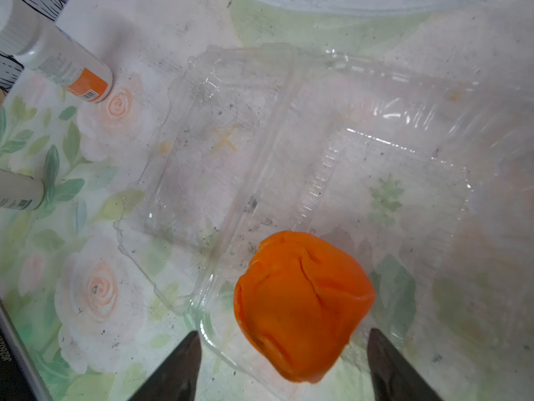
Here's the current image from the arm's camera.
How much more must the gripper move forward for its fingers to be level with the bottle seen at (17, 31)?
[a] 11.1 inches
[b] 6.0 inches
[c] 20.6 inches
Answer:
[b]
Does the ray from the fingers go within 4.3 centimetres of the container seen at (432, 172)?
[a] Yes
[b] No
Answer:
[b]
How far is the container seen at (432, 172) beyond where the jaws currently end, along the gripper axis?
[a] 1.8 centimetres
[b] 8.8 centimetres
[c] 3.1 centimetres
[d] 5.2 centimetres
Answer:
[b]
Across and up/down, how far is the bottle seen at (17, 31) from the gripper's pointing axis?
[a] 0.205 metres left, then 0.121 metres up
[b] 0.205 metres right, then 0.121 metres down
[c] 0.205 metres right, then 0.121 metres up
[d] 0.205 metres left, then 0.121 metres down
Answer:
[a]
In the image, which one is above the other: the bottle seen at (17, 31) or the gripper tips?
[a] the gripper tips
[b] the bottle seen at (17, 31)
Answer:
[b]
